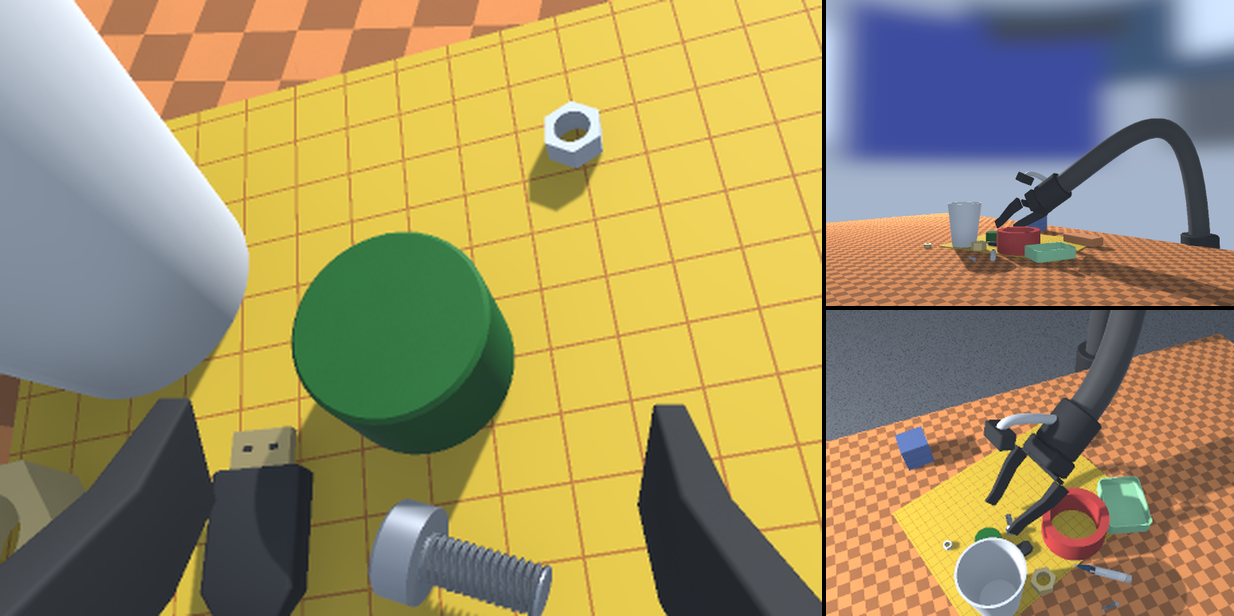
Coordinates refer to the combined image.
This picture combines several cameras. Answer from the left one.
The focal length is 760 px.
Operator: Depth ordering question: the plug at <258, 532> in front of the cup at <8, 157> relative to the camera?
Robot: Nope.
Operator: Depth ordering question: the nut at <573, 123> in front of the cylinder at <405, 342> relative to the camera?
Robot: Nope.
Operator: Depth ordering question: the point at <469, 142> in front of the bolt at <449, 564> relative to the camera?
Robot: Nope.
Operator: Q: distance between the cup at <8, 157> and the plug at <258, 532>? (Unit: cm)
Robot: Roughly 8.3 centimetres.
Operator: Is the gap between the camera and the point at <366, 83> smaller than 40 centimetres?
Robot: Yep.
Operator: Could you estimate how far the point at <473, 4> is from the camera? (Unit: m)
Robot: 0.217 metres from the camera.
